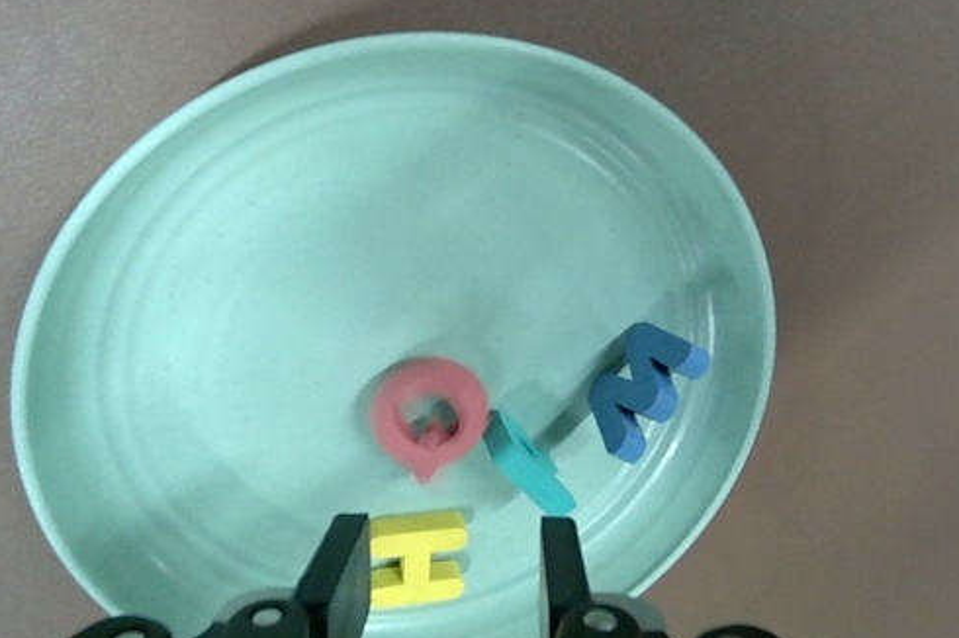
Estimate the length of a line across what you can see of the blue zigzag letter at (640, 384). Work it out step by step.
Actual size ≈ 3.6 cm
Edge pixels: (601, 436), (677, 337)
Size in pixels = √((677 − 601)² + (436 − 337)²) = 125 px
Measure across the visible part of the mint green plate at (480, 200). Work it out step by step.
Actual size ≈ 19.5 cm
Edge pixels: (55, 242), (740, 465)
Size in pixels = √((740 − 55)² + (465 − 242)²) = 720 px
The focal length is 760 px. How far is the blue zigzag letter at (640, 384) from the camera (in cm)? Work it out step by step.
Depth = focal length × actual size ÷ size in pixels = 760 × 3.6 ÷ 125 = 21.9 cm
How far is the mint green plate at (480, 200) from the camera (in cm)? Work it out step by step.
Depth = focal length × actual size ÷ size in pixels = 760 × 19.5 ÷ 720 = 20.6 cm
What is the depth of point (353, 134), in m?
0.19
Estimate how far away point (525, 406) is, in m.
0.24
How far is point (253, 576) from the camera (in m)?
0.23
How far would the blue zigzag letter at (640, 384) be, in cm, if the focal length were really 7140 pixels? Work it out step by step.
Depth = focal length × actual size ÷ size in pixels = 7140 × 3.6 ÷ 125 = 205.6 cm
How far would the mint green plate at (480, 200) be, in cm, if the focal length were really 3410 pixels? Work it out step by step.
Depth = focal length × actual size ÷ size in pixels = 3410 × 19.5 ÷ 720 = 92.4 cm
